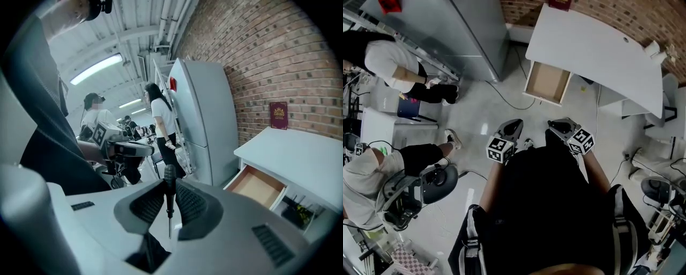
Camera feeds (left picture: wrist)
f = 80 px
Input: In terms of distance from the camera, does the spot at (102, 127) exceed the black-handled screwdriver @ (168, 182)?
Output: Yep.
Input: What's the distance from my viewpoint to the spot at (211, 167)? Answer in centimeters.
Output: Approx. 79.0cm.
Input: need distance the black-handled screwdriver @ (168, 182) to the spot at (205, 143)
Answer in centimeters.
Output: Approx. 68.9cm.
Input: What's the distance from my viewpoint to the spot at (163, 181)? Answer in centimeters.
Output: Approx. 10.1cm.
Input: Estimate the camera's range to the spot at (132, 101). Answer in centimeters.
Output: Approx. 353.6cm.
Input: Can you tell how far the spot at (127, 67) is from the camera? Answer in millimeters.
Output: Approx. 1694mm.
